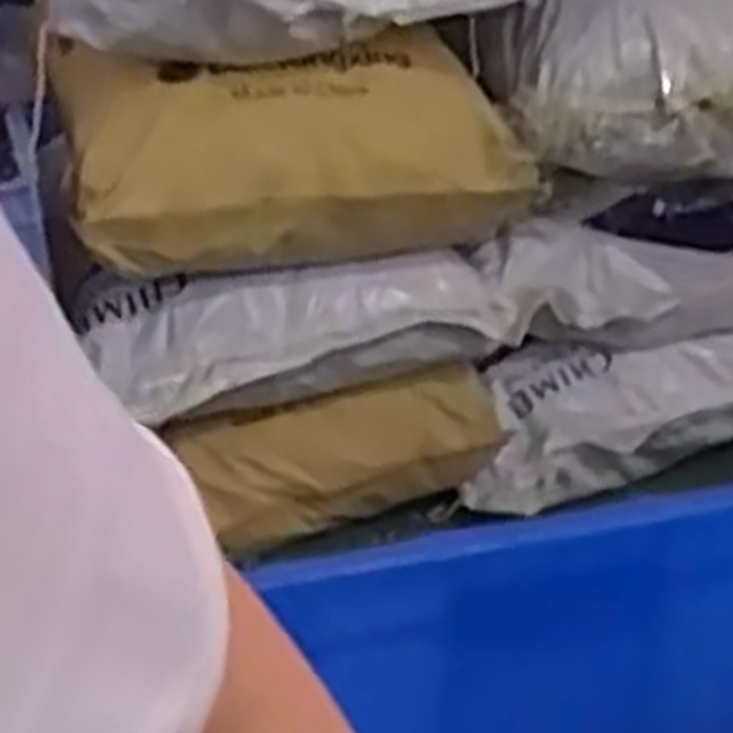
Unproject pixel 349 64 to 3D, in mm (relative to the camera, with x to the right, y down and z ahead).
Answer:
(-16, -283, 1274)

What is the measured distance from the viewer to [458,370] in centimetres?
152.0

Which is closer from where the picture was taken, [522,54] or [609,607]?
[609,607]

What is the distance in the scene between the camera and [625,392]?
1.550 metres

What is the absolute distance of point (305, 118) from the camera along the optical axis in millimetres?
1275

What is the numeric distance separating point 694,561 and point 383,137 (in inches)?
28.28

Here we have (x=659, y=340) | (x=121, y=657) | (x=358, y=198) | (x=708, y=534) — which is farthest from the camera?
(x=659, y=340)

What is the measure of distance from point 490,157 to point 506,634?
72.5cm

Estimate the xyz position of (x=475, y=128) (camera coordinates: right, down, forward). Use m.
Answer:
(0.104, -0.225, 1.290)

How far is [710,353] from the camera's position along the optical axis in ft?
5.075

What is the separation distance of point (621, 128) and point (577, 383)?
34.0 centimetres

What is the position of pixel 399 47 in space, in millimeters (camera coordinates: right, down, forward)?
(30, -297, 1267)

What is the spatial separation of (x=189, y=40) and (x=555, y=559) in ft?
2.395

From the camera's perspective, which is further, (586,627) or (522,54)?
(522,54)

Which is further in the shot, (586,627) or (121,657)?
(586,627)

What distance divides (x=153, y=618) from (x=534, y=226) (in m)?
1.256

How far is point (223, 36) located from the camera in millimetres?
1185

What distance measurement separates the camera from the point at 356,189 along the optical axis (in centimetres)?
126.0

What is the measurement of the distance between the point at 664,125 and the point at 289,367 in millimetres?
438

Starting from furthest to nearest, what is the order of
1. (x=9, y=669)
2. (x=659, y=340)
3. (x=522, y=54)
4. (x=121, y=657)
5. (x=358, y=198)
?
1. (x=659, y=340)
2. (x=522, y=54)
3. (x=358, y=198)
4. (x=121, y=657)
5. (x=9, y=669)

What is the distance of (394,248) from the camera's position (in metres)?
1.366

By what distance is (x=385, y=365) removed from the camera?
1405 mm

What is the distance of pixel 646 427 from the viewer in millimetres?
1513
